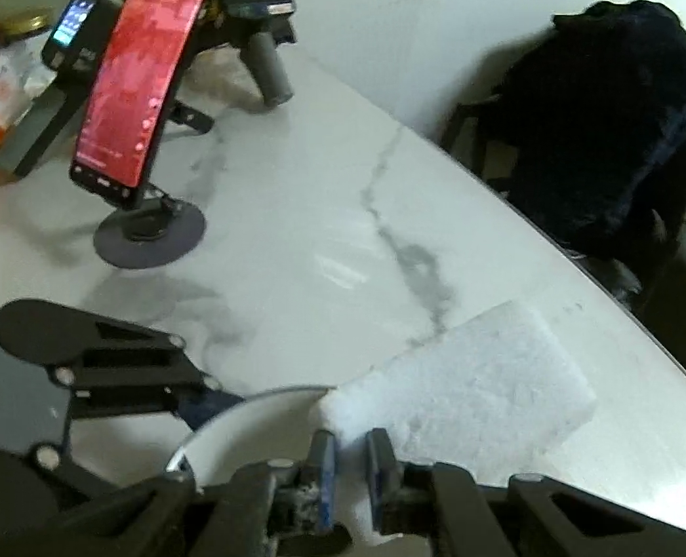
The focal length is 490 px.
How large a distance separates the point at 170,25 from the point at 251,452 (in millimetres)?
254

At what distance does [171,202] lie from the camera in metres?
0.360

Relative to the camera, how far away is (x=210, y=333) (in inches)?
11.57

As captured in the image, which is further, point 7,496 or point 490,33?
point 490,33

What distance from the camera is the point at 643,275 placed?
2.808 ft

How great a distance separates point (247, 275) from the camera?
0.338 m

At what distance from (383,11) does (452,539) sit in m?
0.967

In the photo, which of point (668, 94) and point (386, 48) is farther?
point (386, 48)

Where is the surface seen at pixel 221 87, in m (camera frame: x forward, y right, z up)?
(0.597, -0.159, 0.253)

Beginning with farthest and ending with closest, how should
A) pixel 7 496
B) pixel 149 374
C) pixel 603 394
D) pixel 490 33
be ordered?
pixel 490 33 > pixel 603 394 > pixel 149 374 > pixel 7 496

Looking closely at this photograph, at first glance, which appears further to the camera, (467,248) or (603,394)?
(467,248)

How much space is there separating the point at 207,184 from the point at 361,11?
2.001 ft

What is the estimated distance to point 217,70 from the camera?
25.28 inches

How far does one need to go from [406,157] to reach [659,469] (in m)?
0.378

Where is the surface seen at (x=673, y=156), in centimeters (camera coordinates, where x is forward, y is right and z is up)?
(82.5, 67.6, 26.9)

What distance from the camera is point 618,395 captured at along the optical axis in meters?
0.289

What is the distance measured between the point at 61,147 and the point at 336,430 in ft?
1.561

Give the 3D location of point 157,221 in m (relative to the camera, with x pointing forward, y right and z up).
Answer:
(0.363, -0.145, 0.046)

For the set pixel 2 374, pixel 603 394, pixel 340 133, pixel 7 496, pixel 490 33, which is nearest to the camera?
pixel 7 496

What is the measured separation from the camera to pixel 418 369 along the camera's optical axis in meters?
0.155

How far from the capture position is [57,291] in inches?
11.94

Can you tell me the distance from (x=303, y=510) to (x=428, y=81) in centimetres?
105.5

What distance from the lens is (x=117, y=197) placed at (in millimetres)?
292
